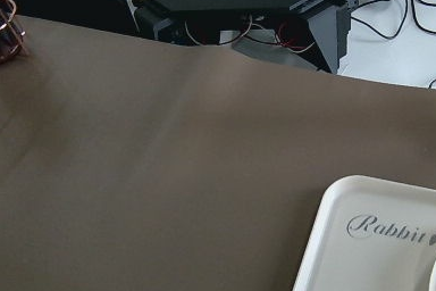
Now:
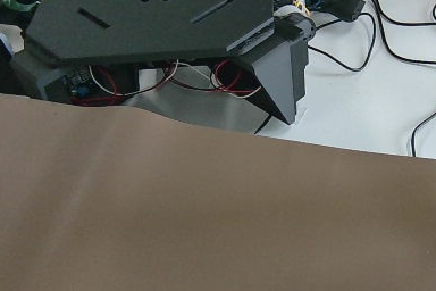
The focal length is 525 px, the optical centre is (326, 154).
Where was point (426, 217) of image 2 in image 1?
[426, 127]
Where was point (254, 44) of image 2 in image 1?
[310, 6]
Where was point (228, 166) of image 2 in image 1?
[286, 88]
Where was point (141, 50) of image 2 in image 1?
[226, 7]
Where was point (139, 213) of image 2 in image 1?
[222, 114]
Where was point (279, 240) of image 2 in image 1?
[320, 136]
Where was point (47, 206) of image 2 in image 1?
[160, 107]
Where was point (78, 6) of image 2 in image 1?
out of view
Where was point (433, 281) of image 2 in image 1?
[426, 166]
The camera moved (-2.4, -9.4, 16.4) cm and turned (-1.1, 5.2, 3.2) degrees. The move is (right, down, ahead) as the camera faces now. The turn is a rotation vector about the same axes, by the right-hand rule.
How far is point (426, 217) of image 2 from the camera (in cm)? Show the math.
In image 1: (426, 127)
Lens distortion: small
Corrected for the turn = (426, 127) rotated by (1.1, -5.2, -3.2) degrees = (376, 113)
Parallax in y = 113 − 217 = -104 px
Pixels from centre = 113 − 154 = -41 px
Depth = (focal length × move down − pixels from centre × move ahead) ÷ parallax = (525 × (-9.4) − (-41) × 16.4) ÷ (-104) = (-4935 − (-672.4)) ÷ (-104) = -4262.6 ÷ (-104) = 41.0 cm
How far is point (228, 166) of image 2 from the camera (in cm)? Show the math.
In image 1: (286, 88)
Lens distortion: small
Corrected for the turn = (286, 88) rotated by (1.1, -5.2, -3.2) degrees = (233, 81)
Parallax in y = 81 − 166 = -85 px
Pixels from centre = 81 − 154 = -73 px
Depth = (focal length × move down − pixels from centre × move ahead) ÷ parallax = (525 × (-9.4) − (-73) × 16.4) ÷ (-85) = (-4935 − (-1197.2)) ÷ (-85) = -3737.8 ÷ (-85) = 44.0 cm
